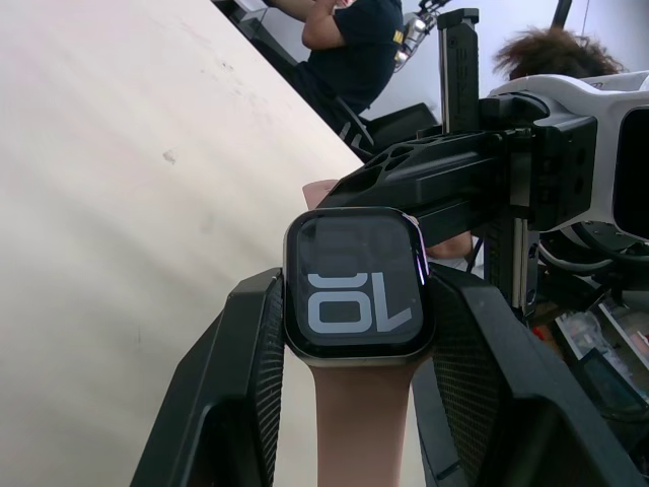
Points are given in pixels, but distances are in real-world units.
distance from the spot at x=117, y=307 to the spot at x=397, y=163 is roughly 136 mm
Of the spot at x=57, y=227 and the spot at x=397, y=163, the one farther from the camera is the spot at x=57, y=227.
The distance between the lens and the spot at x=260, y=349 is 66 mm.
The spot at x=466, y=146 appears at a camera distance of 122 mm.
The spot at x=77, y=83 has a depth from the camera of 242 mm.
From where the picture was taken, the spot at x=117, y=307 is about 173 mm away.
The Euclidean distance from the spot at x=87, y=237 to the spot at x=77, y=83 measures 121 mm.
